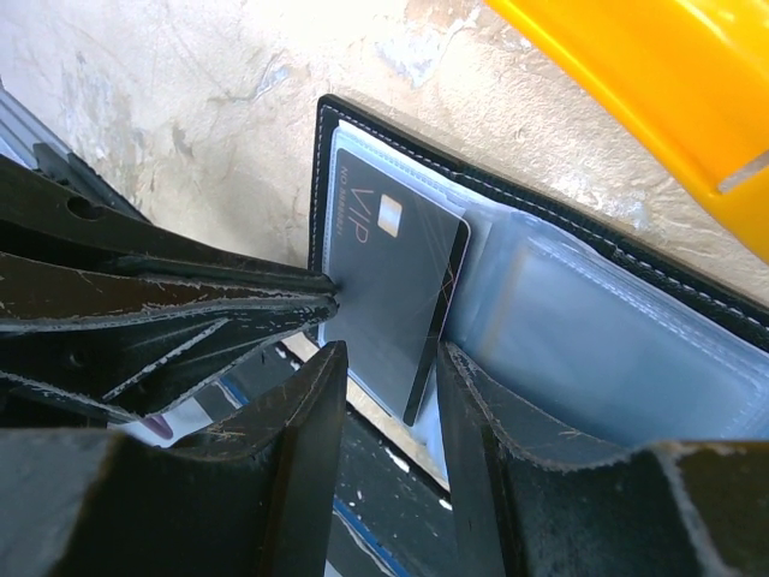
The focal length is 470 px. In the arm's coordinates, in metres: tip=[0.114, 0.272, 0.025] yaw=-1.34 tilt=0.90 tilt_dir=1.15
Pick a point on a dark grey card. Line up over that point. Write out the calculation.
Dark grey card: at (397, 247)
Where the gripper would land: (410, 342)
Offset right in the image: about -0.004 m
Offset up in the image: about 0.032 m
Image right, in the arm's axes = (cos(yaw), sin(yaw)) = (cos(-1.34), sin(-1.34)) = (0.229, -0.973)
Image up, in the arm's axes = (-sin(yaw), cos(yaw)) = (0.973, 0.229)
Move = offset right * image right + offset up * image up = -0.004 * (0.229, -0.973) + 0.032 * (0.973, 0.229) = (0.030, 0.011) m
Target = tip + move = (0.114, 0.272) + (0.030, 0.011) = (0.144, 0.283) m
Distance to move = sqrt(0.030^2 + 0.011^2) = 0.032 m
Lined up before the move (within 0.02 m)? 0.032 >= 0.02, so no
